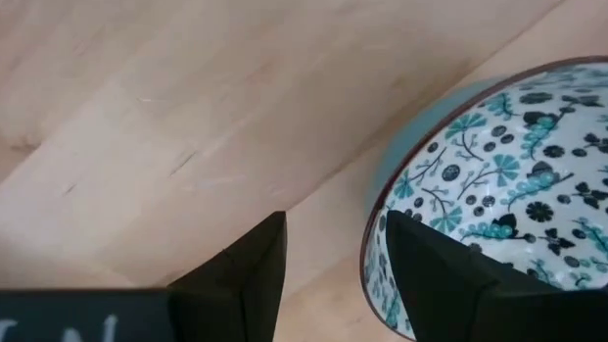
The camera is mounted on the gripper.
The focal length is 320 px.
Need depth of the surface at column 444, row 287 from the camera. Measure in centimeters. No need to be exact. About 7 cm.
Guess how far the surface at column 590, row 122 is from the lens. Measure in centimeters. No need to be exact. Looks like 11 cm.
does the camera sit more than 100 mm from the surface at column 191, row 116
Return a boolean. True
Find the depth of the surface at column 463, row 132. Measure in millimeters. 135 mm or so.
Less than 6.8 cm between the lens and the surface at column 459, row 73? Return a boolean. False
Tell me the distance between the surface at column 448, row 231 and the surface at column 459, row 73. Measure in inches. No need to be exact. Looks like 3 in.
